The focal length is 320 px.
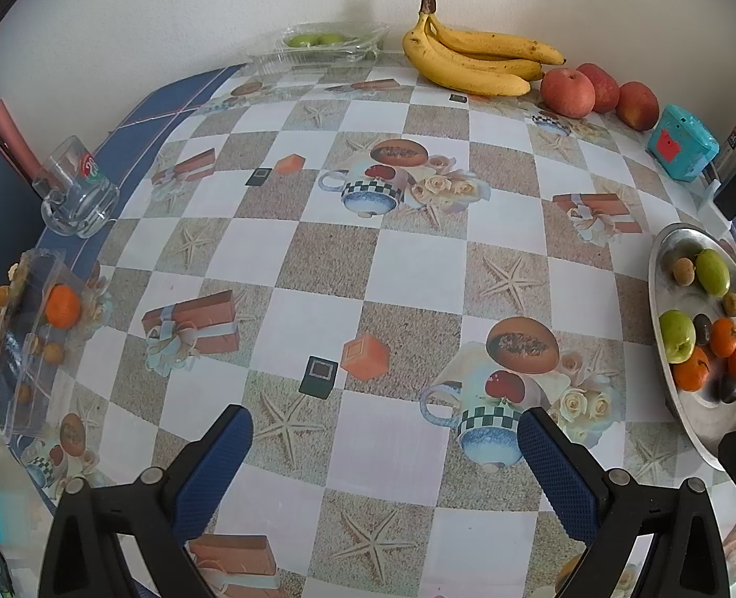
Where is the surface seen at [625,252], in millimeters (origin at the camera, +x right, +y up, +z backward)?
(226, 45, -214)

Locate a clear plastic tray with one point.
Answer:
(22, 364)

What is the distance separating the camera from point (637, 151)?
0.901 ft

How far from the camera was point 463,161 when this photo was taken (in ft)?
0.87

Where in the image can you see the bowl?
(662, 259)

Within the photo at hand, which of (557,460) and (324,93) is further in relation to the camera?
(324,93)

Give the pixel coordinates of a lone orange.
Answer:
(62, 306)

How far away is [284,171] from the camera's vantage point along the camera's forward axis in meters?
0.28

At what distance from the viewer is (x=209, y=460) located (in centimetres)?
7.4

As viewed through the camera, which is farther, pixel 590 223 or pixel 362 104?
pixel 362 104

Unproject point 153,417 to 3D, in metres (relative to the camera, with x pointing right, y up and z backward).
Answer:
(-0.160, -0.085, -0.188)

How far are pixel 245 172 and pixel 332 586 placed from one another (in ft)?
1.13

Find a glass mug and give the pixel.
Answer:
(77, 196)

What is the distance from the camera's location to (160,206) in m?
0.28

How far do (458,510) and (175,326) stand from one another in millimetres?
235

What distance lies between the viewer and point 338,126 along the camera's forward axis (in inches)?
11.87

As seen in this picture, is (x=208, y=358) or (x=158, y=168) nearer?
(x=208, y=358)

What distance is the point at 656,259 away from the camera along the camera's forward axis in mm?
177

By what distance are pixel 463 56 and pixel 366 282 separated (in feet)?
1.13

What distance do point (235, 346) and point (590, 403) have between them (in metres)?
0.24

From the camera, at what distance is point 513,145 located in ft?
0.89
